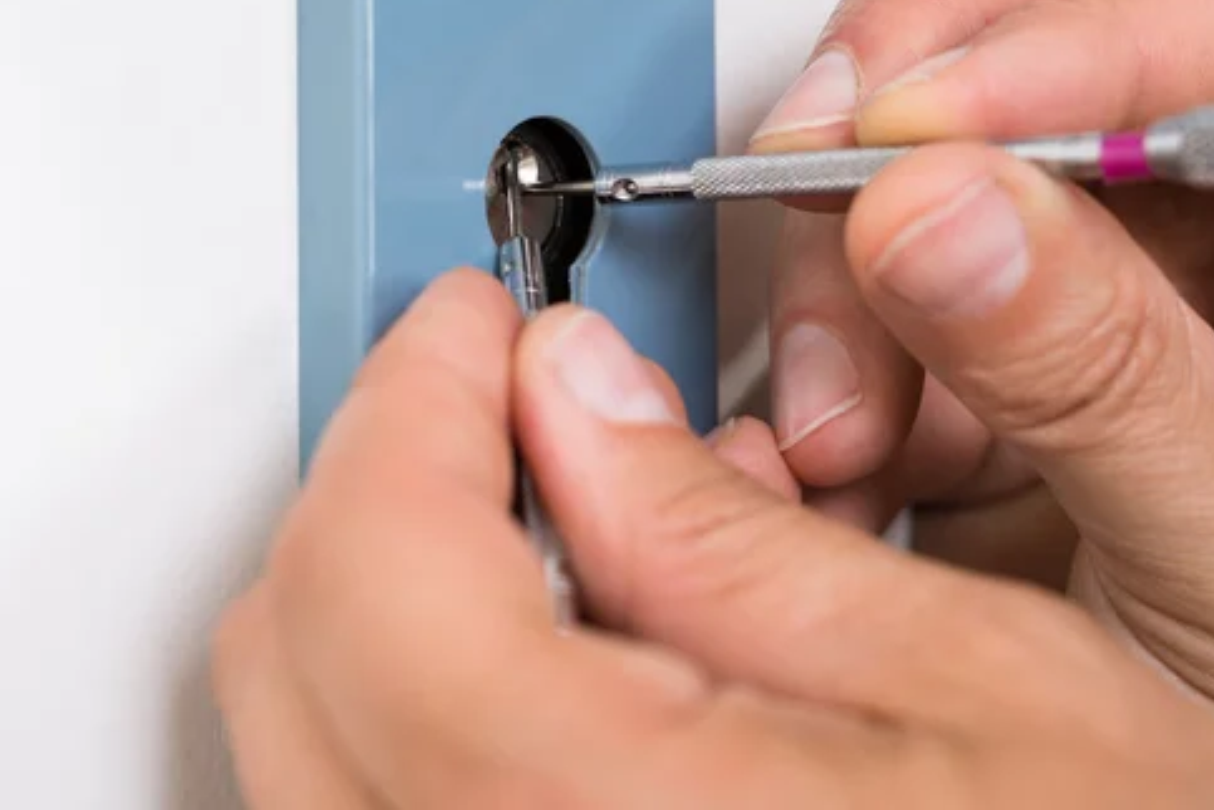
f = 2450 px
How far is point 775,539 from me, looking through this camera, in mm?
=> Depth: 257mm.
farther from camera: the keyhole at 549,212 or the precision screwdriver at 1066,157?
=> The keyhole, it's more distant.
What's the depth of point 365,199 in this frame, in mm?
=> Estimated at 299mm.
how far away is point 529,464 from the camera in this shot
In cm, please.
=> Estimated at 27.4cm.
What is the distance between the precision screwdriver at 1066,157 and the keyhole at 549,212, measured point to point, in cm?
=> The distance is about 8.2cm.
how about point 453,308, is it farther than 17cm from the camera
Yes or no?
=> Yes.
